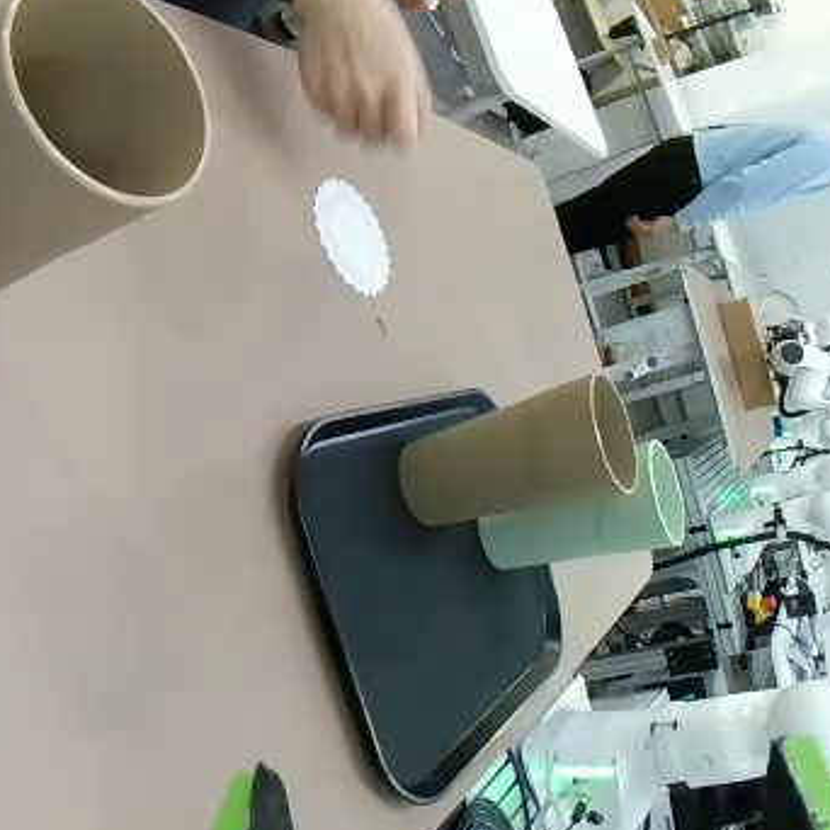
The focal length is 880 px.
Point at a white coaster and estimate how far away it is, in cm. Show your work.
Location: (355, 243)
Edges: (325, 183), (379, 292)
Span in pixels = √((379 − 325)² + (292 − 183)²) = 122 px
True span ≈ 9.6 cm
Distance = focal length × true span / span in pixels = 880 × 9.6 / 122 = 69.2 cm
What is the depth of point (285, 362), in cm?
55.0
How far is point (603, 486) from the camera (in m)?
0.575
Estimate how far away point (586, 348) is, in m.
1.136
